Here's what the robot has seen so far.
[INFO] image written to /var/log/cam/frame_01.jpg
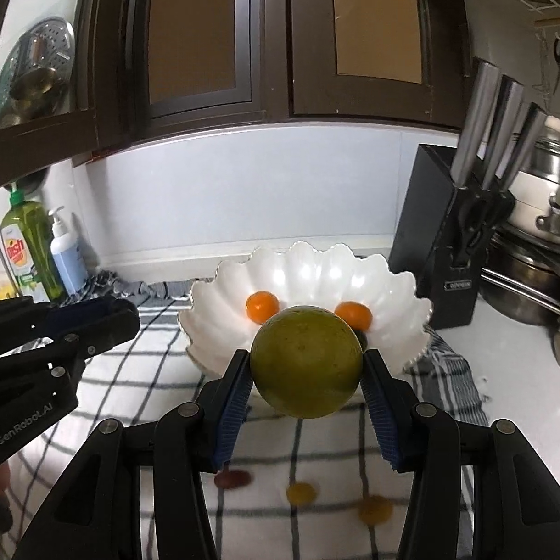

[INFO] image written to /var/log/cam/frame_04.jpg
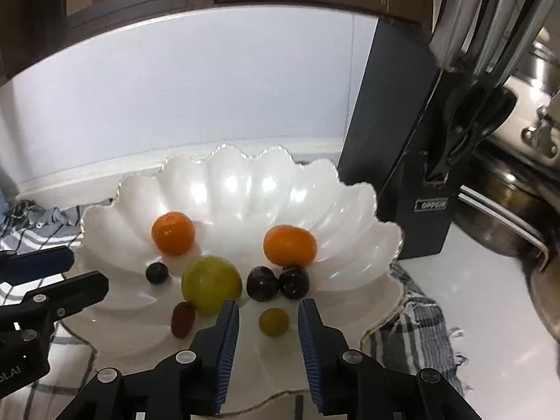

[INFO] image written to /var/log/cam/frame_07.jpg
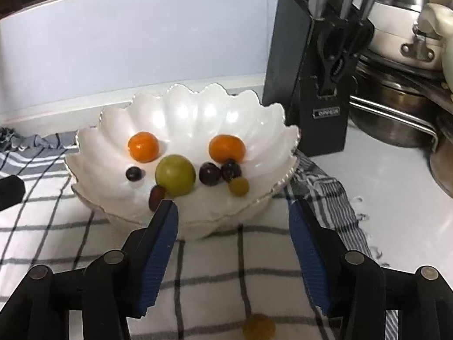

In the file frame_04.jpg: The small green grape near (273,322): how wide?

2.3 cm

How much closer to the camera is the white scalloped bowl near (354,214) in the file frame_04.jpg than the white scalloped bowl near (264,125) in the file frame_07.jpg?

13.5 cm

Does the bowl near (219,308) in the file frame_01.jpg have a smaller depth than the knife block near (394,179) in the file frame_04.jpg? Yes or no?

no

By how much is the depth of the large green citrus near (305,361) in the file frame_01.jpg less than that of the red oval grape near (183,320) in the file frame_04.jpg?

8.8 cm

